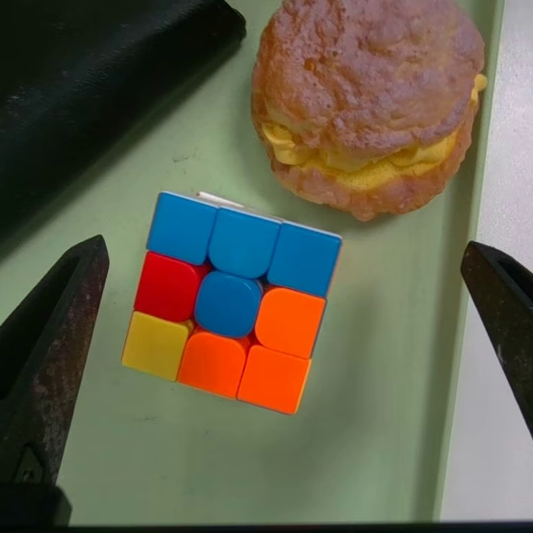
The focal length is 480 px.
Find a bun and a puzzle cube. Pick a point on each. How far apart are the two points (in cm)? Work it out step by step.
Bun: at (368, 104), depth ~ 12.9 cm
Puzzle cube: at (232, 300), depth ~ 14.1 cm
Gap across the image ~ 6.5 cm
Depth gap = 14.1 - 12.9 = 1.2 cm
Total distance = sqrt(gap across the image**2 + depth gap**2) = sqrt(6.5**2 + 1.2**2) = 6.6 cm
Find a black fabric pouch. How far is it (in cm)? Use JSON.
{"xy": [0, 141], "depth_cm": 16.1}
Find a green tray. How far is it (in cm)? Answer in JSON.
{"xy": [370, 445], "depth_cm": 19.7}
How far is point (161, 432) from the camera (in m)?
0.21
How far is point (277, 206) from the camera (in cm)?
19.1
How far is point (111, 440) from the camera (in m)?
0.21
